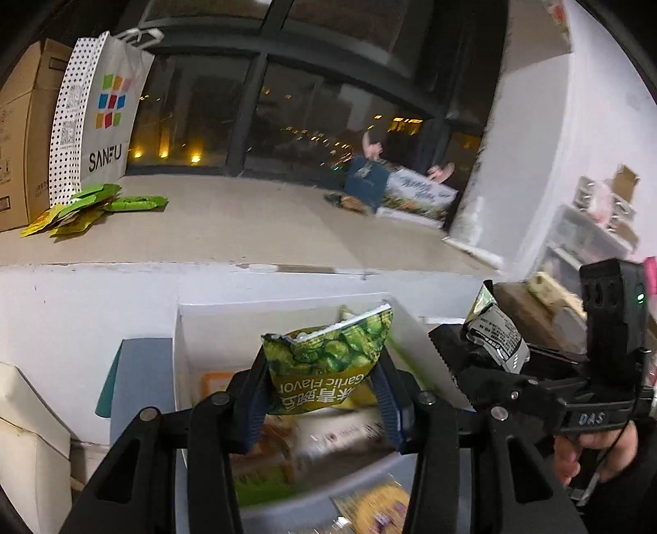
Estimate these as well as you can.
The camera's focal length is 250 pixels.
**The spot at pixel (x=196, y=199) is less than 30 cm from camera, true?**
no

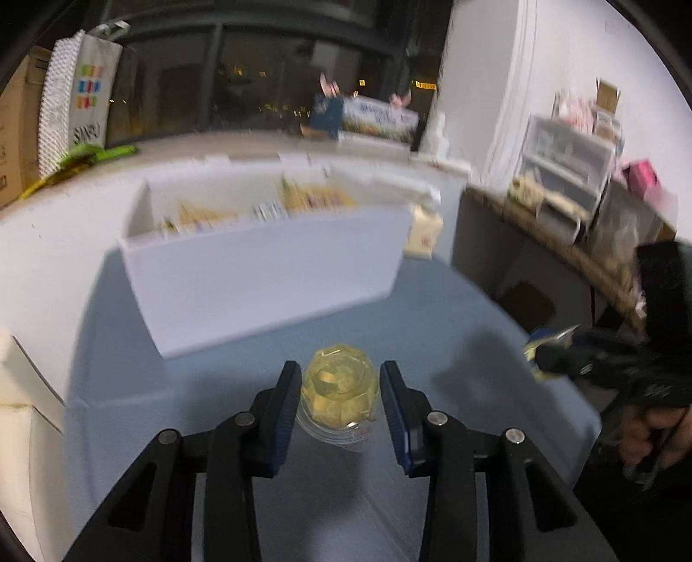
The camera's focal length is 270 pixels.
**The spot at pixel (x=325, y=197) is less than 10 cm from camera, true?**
no

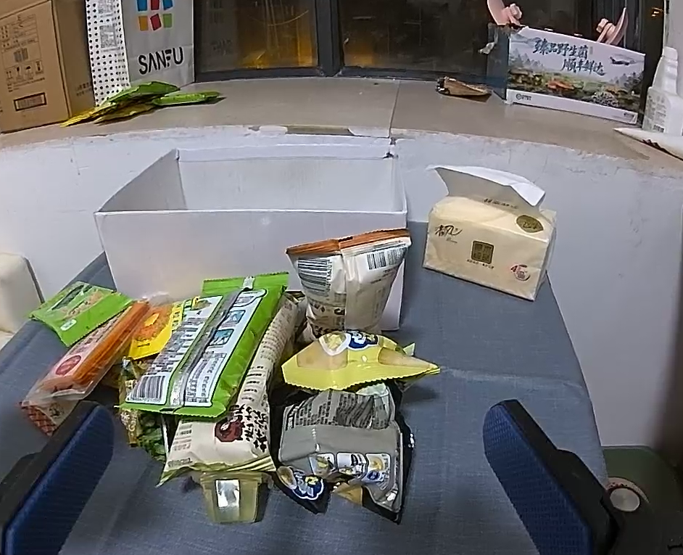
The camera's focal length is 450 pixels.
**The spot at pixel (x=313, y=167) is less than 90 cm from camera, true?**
yes

